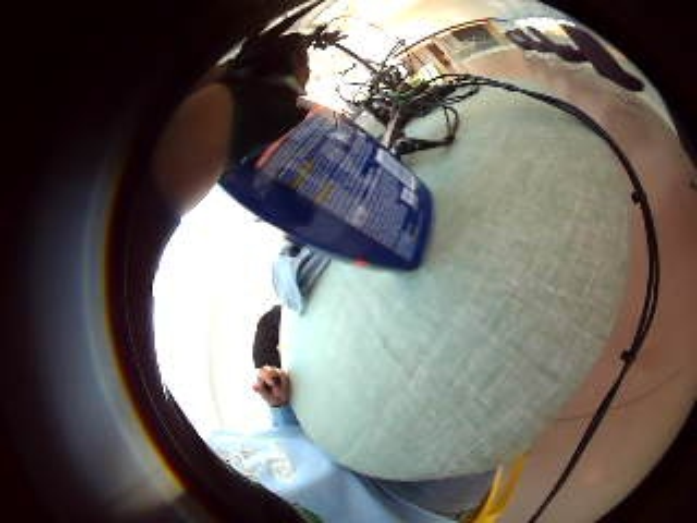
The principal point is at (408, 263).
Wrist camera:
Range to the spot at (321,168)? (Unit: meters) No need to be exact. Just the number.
0.08
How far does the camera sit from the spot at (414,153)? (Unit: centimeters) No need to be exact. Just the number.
21
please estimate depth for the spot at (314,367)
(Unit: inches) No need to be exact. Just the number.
7
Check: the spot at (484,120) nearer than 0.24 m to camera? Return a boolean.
true
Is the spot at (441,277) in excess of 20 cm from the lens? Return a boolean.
false
